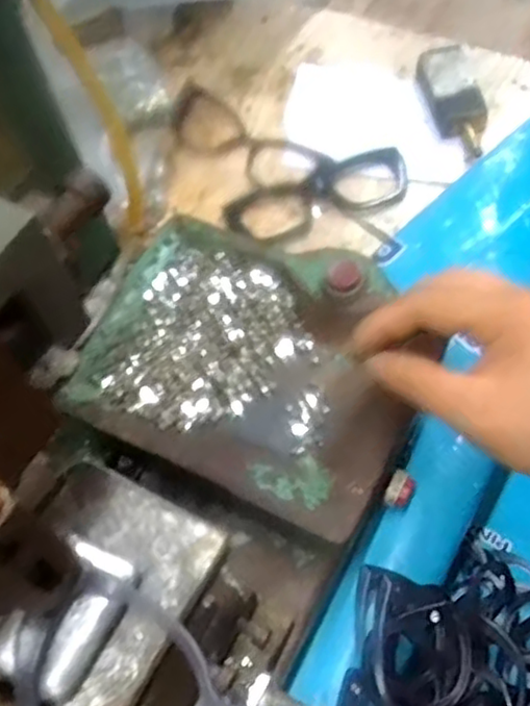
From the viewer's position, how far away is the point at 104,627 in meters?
0.233

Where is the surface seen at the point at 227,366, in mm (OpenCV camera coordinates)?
(-22, 8, 434)

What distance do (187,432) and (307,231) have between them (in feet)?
0.826

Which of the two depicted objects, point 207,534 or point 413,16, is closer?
point 207,534

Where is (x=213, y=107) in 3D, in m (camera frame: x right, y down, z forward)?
(-0.047, -0.225, 0.680)

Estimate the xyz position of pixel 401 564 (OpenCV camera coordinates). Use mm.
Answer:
(82, 127, 421)

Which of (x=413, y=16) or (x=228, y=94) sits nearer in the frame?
(x=228, y=94)

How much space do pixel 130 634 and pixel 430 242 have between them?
38.1 centimetres

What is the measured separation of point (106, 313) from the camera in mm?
449

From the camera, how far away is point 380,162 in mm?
637

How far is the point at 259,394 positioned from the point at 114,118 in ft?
0.568

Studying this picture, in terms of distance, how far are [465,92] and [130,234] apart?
367 millimetres

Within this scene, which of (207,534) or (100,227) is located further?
(100,227)

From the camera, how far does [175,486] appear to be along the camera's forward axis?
0.425 meters

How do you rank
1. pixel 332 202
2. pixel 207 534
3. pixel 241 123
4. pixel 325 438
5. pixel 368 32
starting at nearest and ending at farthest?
pixel 207 534 → pixel 325 438 → pixel 332 202 → pixel 241 123 → pixel 368 32

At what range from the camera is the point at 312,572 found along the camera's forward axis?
38.3 cm

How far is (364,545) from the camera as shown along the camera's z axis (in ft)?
1.402

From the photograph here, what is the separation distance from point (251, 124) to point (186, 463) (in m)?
0.389

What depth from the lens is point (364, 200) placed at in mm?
609

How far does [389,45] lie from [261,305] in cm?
43.1

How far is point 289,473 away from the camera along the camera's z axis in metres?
0.391

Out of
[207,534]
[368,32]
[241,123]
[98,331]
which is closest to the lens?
[207,534]

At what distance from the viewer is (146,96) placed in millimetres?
666
